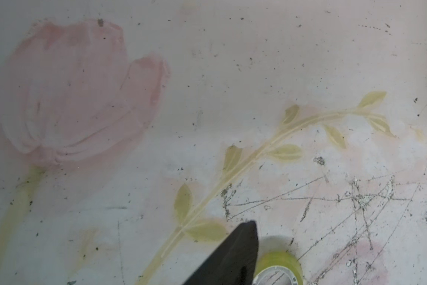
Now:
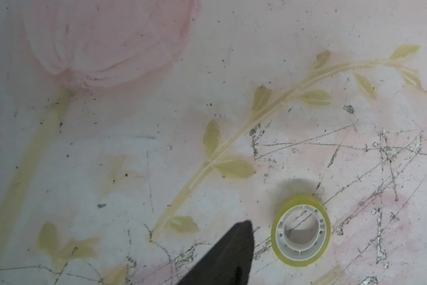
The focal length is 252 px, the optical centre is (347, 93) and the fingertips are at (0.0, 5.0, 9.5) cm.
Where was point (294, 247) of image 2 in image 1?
out of view
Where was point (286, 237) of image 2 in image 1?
out of view
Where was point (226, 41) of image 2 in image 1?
[196, 104]
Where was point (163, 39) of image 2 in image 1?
[134, 108]
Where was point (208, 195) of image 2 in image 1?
[180, 261]
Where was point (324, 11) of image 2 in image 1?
[291, 67]
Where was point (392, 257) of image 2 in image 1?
out of view
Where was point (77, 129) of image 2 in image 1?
[47, 206]
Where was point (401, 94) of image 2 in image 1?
[370, 141]
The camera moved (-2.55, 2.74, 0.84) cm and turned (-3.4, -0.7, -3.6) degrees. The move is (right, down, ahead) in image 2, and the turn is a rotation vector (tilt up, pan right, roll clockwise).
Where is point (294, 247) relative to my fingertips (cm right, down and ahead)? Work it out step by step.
In image 1: out of view, so can't triangulate
Depth by eye ≈ 18.3 cm
Right of the camera ≈ -3.8 cm
Down from the camera ≈ 10.4 cm
Offset = (right, down, depth) - fingertips = (-3.8, 10.4, 18.3) - (0.0, 5.0, 9.5) = (-3.8, 5.4, 8.8) cm
Between the fingers? no
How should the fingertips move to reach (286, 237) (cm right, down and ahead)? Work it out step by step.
In image 1: out of view, so can't triangulate
Depth by eye ≈ 18.5 cm
Right of the camera ≈ -4.4 cm
Down from the camera ≈ 9.9 cm
Offset = (right, down, depth) - fingertips = (-4.4, 9.9, 18.5) - (0.0, 5.0, 9.5) = (-4.4, 4.9, 9.0) cm
Between the fingers? no
